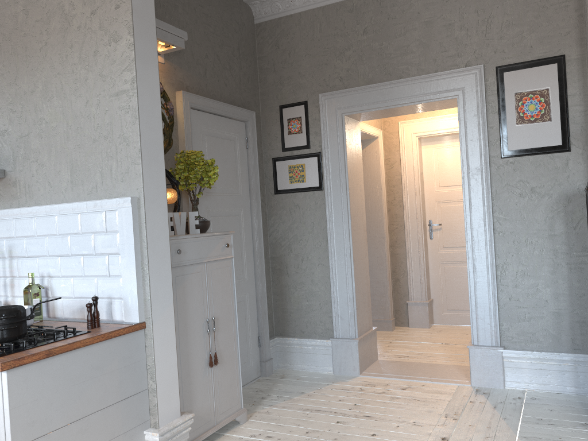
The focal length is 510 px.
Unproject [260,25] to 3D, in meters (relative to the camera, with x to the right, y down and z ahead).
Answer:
(-0.50, -1.77, 4.61)

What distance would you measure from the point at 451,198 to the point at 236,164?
2.76 m

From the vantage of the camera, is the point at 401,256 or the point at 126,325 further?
the point at 401,256

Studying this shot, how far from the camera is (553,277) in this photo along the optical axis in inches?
142

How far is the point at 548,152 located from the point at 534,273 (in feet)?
2.84

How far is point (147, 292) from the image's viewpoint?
2.68 meters

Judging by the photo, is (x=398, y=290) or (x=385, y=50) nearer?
(x=385, y=50)

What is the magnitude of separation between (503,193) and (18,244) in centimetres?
326

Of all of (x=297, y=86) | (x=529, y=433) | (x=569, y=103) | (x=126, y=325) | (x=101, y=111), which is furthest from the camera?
(x=297, y=86)

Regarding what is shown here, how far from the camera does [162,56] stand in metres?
3.51

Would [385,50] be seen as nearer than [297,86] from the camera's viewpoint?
Yes

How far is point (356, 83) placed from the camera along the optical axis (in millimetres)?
4223

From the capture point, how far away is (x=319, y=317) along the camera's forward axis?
4.44 meters

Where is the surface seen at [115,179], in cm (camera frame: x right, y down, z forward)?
(-109, -22, 275)

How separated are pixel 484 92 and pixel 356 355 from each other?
232 centimetres

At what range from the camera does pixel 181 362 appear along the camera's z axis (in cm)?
293

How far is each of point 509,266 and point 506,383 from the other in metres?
0.87

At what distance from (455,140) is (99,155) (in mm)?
4146

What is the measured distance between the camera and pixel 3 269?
3129 millimetres

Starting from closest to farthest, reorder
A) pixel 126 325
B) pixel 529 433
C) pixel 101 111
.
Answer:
pixel 126 325
pixel 101 111
pixel 529 433

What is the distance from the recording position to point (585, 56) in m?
3.49

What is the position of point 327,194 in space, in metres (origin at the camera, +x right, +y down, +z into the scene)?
(0.09, -0.22, 4.35)

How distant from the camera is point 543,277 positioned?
365cm
